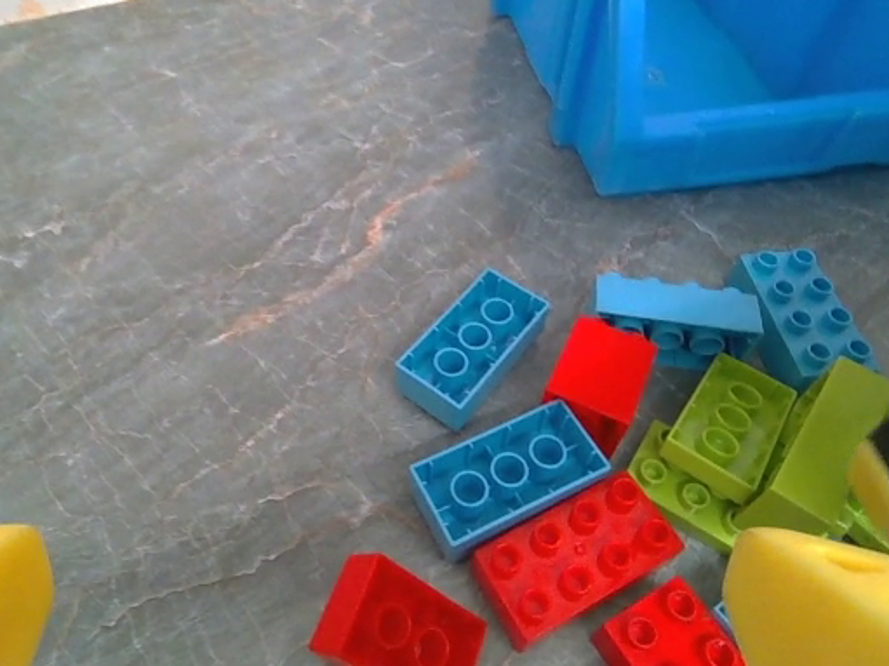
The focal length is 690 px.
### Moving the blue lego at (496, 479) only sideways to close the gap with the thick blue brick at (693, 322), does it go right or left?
right

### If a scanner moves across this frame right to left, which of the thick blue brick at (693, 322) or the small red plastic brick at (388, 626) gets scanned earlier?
the thick blue brick

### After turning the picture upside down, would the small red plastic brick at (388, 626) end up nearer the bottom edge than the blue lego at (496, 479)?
no

